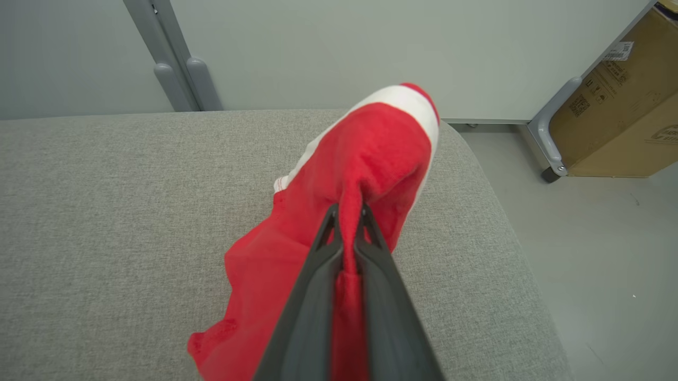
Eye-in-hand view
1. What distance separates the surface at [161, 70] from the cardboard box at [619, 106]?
103 cm
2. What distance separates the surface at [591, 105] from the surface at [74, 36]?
115 cm
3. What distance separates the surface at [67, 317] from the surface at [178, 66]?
50 cm
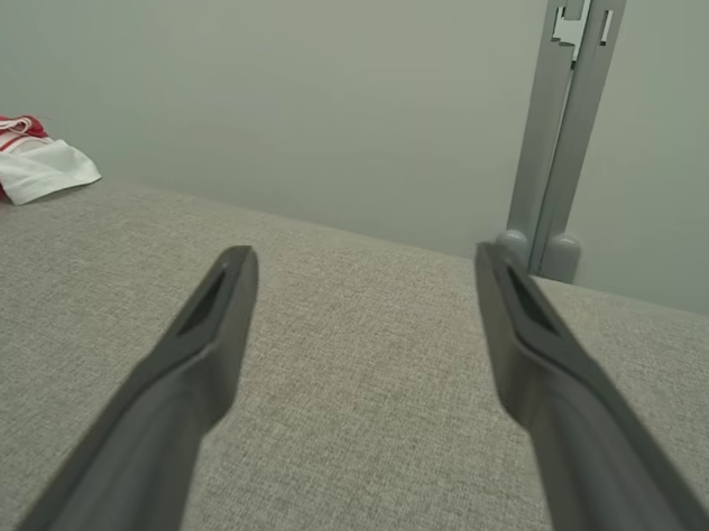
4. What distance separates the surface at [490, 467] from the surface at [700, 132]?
49 cm
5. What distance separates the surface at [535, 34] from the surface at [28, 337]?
52 cm
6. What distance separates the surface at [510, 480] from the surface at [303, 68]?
56 cm
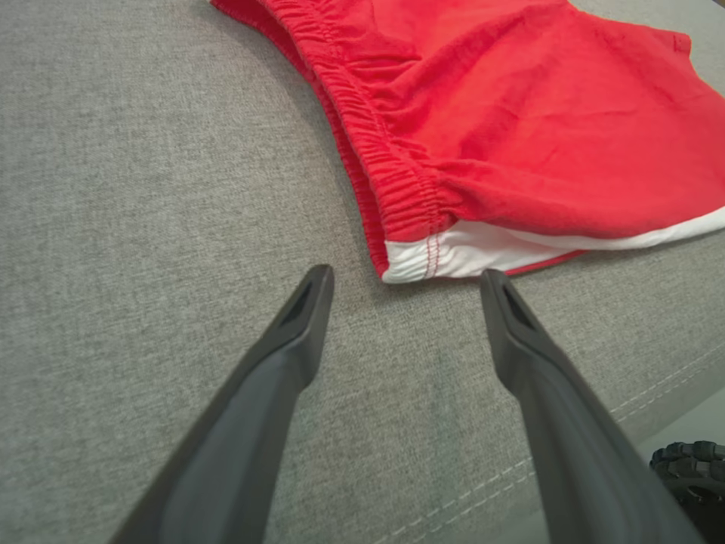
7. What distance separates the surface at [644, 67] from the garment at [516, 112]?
12 cm
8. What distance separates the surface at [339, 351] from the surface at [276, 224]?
5 cm
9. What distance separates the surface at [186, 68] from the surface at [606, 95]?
23 cm
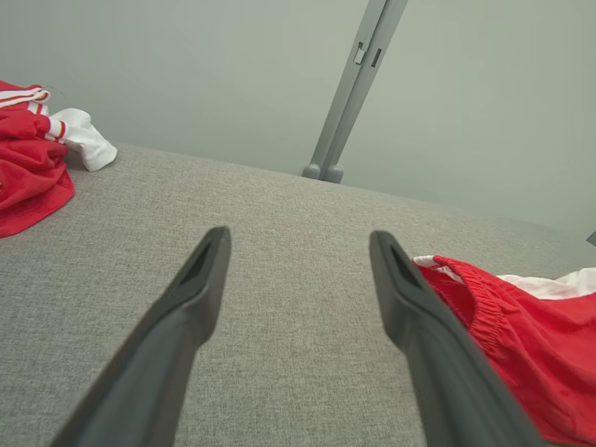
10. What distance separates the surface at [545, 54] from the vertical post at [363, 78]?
44 cm
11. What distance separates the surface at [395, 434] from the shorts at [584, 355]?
17 cm
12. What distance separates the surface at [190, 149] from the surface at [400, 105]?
49 cm
